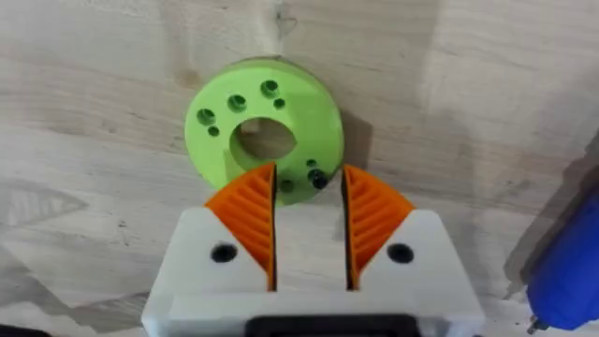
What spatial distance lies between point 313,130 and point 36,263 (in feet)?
0.873

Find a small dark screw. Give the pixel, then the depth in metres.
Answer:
(318,177), 0.208 metres

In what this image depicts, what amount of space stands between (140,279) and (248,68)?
219 mm

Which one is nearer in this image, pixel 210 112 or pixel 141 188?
pixel 210 112

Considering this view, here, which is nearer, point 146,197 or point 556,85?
point 556,85

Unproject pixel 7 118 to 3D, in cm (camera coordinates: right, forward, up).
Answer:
(-18.3, 21.0, 2.8)

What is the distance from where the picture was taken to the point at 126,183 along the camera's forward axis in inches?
9.19

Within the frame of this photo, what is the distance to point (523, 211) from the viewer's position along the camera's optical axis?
0.760 ft

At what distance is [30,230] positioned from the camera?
264 mm

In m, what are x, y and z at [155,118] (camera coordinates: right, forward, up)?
(-0.089, 0.206, 0.027)

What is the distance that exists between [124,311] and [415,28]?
13.17 inches

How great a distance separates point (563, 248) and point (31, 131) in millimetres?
347

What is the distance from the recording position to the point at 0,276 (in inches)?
11.70

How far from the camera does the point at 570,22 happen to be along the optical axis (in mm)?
167

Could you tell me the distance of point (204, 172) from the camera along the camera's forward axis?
0.208m

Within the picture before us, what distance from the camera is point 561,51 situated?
0.175 m

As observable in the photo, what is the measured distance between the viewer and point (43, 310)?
1.057 ft
